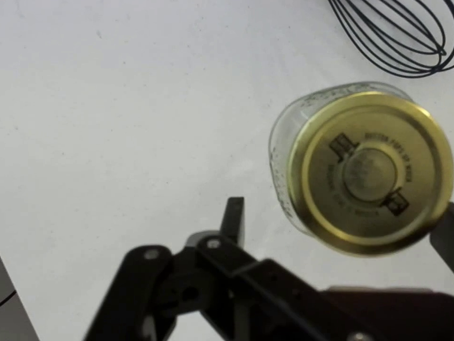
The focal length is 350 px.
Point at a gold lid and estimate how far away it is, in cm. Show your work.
Location: (371, 176)
Edge pixels: (292, 201), (449, 145)
Apparent size = sqrt((449 - 292)^2 + (201 - 145)^2) = 167 px
Physical size: about 5.8 cm
Depth = focal length * physical size / apparent size = 350 * 5.8 / 167 = 12.2 cm
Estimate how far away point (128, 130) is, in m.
0.322
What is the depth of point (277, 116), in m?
0.307
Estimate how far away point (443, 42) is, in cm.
27.5
